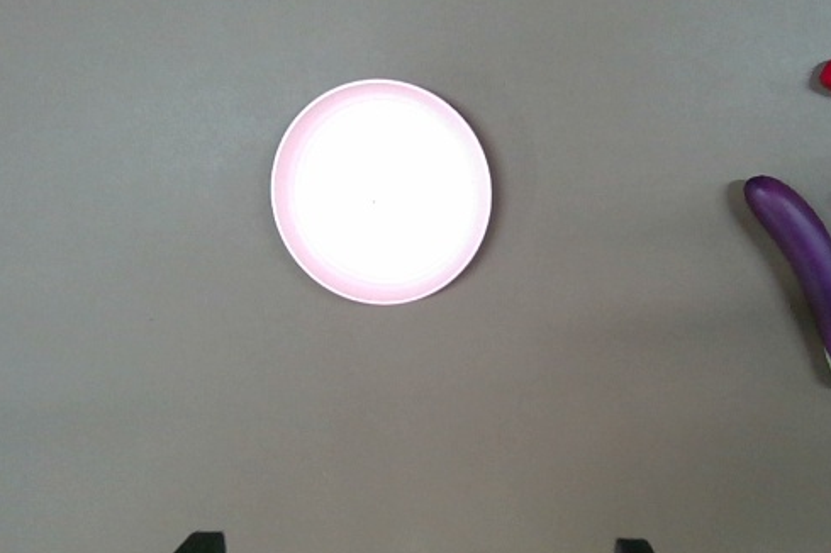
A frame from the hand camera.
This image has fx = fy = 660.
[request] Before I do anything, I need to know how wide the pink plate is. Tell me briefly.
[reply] The pink plate is approximately 197 mm in width.
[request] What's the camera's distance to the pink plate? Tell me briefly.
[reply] The pink plate appears at a camera distance of 599 mm.
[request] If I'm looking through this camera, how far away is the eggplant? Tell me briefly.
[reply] The range from the camera to the eggplant is 586 mm.
